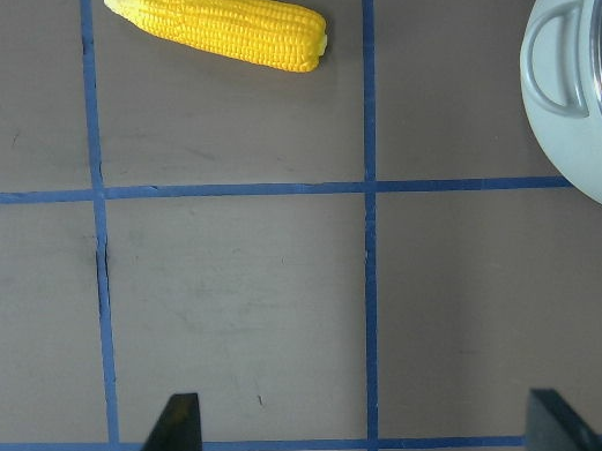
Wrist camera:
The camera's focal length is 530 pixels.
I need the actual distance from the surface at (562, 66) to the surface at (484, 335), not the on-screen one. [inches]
Roughly 9.6 inches
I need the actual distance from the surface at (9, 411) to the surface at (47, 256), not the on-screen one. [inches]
Roughly 6.0 inches
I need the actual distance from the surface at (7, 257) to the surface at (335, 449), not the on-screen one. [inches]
Roughly 13.5 inches
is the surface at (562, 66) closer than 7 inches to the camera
No
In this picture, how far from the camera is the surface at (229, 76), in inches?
Roughly 18.0 inches
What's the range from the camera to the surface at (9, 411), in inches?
Roughly 19.9 inches
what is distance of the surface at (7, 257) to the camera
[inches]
Roughly 19.1 inches
